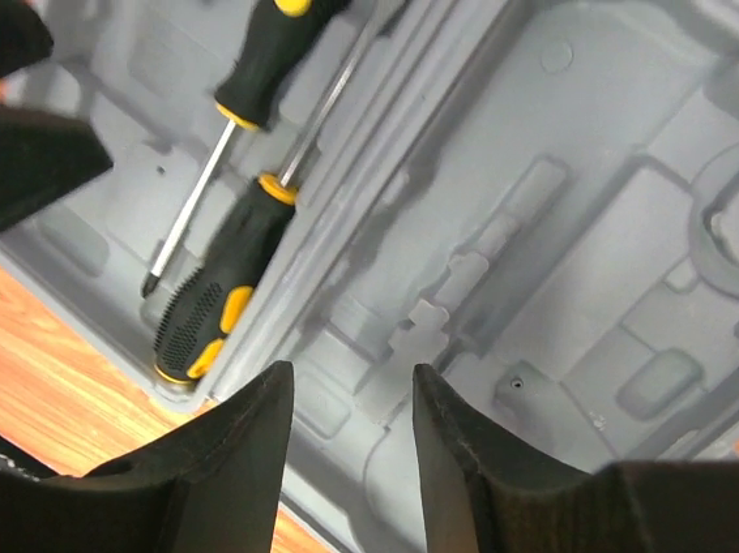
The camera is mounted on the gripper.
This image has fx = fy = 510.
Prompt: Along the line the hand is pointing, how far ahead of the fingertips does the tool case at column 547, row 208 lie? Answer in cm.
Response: About 4 centimeters.

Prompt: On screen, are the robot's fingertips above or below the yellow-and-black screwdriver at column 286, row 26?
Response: Below.

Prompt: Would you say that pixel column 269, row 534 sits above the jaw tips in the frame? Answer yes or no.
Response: No.

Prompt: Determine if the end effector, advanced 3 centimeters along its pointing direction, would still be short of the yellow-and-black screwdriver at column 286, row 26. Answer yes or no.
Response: Yes.

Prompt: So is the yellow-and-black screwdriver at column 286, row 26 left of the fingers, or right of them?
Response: Left.

